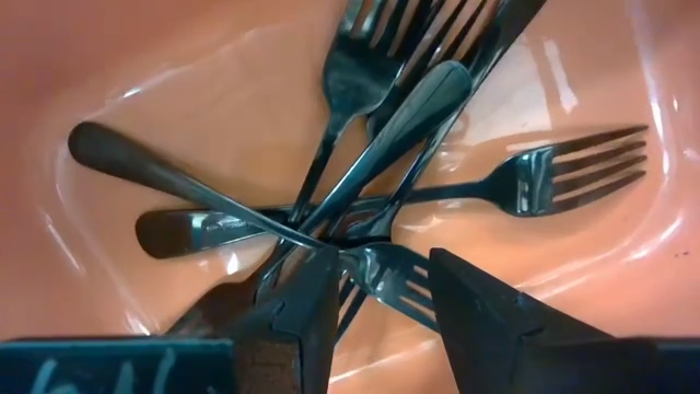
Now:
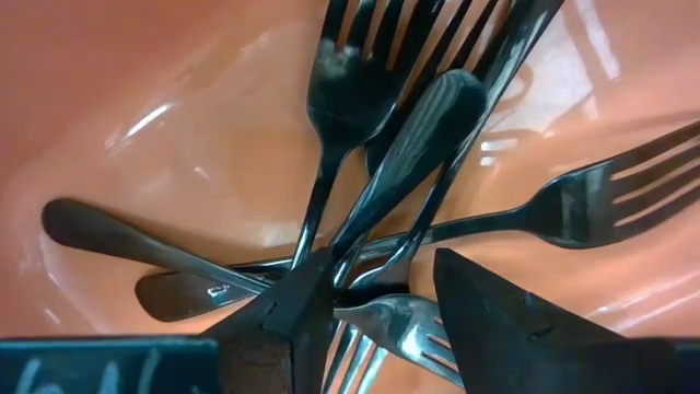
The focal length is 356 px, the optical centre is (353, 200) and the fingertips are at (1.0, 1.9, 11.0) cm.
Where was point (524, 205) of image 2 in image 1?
[485, 177]
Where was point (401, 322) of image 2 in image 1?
[383, 268]
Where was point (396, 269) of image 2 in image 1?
[381, 224]
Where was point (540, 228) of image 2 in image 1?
[496, 198]
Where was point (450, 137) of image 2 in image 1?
[436, 116]
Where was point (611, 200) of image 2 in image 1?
[551, 179]
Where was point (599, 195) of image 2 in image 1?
[542, 174]
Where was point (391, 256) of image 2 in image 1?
[378, 213]
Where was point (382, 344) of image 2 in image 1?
[364, 287]
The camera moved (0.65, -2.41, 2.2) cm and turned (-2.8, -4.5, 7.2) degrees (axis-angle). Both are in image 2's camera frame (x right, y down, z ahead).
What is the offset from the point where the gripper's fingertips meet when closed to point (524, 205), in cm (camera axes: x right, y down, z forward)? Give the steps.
Match in image 1: (485, 177)
Lens distortion: small
Corrected for the turn = (485, 177) rotated by (2.8, 4.5, -7.2) degrees = (513, 140)
Shift in y = 140 - 205 = -65 px
Pixels from centre = 140 - 200 = -60 px
Depth = (focal length · move down - pixels from centre · move ahead) / shift = (356 · (-2.41) - (-60) · 2.2) / (-65) = (-857.96 - (-132)) / (-65) = -725.96 / (-65) = 11.2 cm
Right of the camera = (x - centre x) · depth / focal length = (524 - 353) · 11.2 / 356 = 5.4 cm
Down from the camera = (y - centre y) · depth / focal length = (205 - 200) · 11.2 / 356 = 0.2 cm
From the fingertips = (right, down, depth) - fingertips = (5.4, 0.2, 11.2) - (1.0, 1.9, 11.0) = (4.4, -1.7, 0.2) cm
Between the fingers? maybe
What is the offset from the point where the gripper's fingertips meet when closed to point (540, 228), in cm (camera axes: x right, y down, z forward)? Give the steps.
Match in image 1: (496, 198)
Lens distortion: small
Corrected for the turn = (496, 198) rotated by (2.8, 4.5, -7.2) degrees = (527, 160)
Shift in y = 160 - 228 = -68 px
Pixels from centre = 160 - 200 = -40 px
Depth = (focal length · move down - pixels from centre · move ahead) / shift = (356 · (-2.41) - (-40) · 2.2) / (-68) = (-857.96 - (-88)) / (-68) = -769.96 / (-68) = 11.3 cm
Right of the camera = (x - centre x) · depth / focal length = (540 - 353) · 11.3 / 356 = 5.9 cm
Down from the camera = (y - centre y) · depth / focal length = (228 - 200) · 11.3 / 356 = 0.9 cm
From the fingertips = (right, down, depth) - fingertips = (5.9, 0.9, 11.3) - (1.0, 1.9, 11.0) = (4.9, -1.0, 0.3) cm
Between the fingers? no
